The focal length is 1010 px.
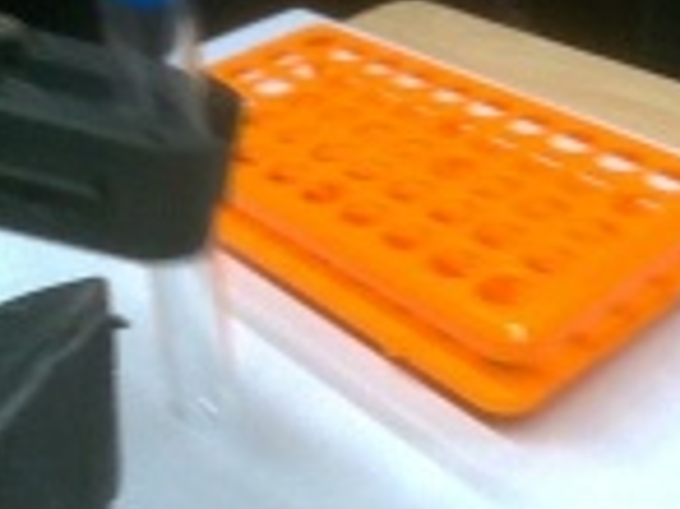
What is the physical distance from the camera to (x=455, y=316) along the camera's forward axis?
313mm

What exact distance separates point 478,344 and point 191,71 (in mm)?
167

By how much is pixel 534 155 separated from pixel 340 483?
149 mm

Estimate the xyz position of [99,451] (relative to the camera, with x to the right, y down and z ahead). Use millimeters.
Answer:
(-22, 18, 93)

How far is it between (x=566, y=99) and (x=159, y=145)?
436 mm

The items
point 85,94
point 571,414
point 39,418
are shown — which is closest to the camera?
point 39,418

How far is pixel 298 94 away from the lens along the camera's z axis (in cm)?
45.1

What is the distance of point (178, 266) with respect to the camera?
6.99 inches

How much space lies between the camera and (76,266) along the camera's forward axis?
1.437 ft

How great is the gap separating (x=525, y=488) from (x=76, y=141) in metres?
0.200

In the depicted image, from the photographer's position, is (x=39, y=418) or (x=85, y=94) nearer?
(x=39, y=418)

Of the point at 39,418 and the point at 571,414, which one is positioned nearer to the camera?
the point at 39,418

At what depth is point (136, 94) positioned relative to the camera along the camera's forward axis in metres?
0.164

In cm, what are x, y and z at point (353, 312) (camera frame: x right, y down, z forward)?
(0.5, 2.1, 36.0)

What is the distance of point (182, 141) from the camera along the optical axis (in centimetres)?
16.3

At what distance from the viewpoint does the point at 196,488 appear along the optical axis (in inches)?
12.70

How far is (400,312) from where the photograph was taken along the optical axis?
0.345m

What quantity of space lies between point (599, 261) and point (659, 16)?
1.418 m

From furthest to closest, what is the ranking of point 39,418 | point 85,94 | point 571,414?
point 571,414, point 85,94, point 39,418

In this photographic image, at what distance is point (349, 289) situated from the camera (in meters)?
0.363

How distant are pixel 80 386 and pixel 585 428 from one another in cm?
26.3

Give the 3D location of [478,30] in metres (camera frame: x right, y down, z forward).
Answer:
(0.091, -0.146, 0.656)
